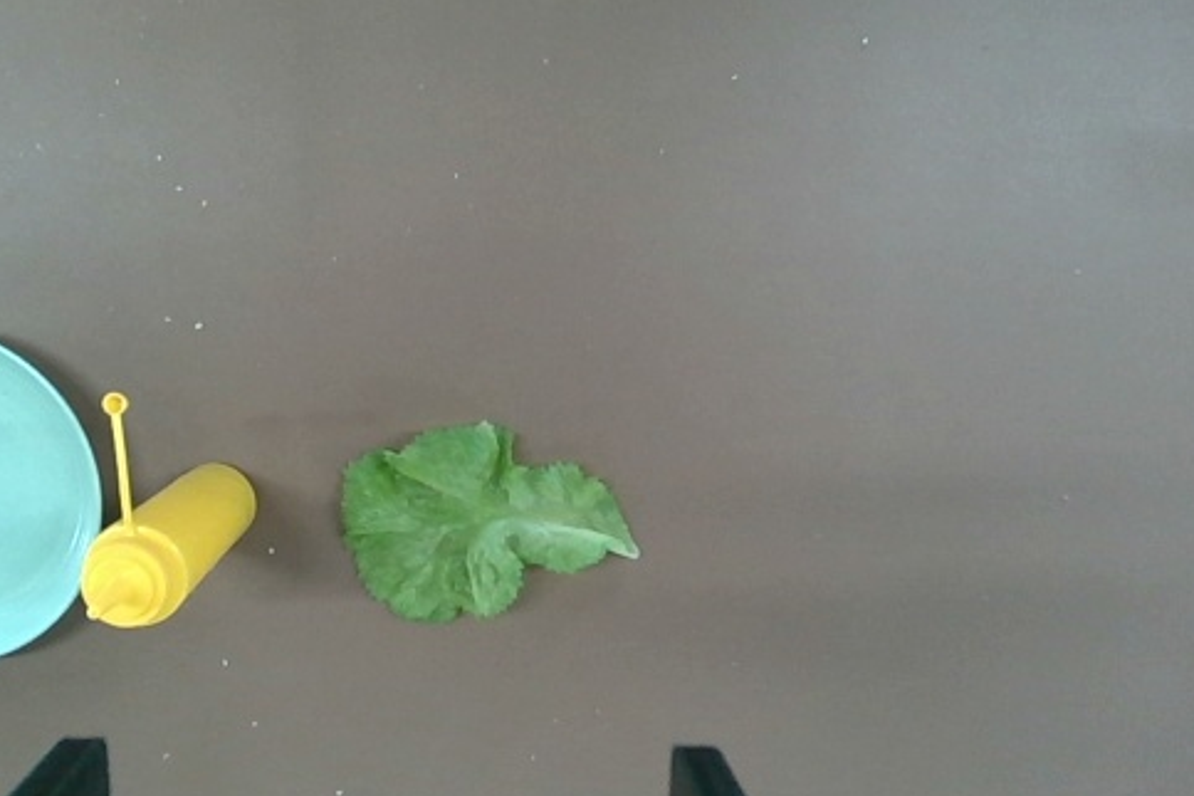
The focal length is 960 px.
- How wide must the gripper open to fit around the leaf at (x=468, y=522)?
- 14.3 centimetres.
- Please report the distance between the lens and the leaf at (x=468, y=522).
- 55.0 centimetres.
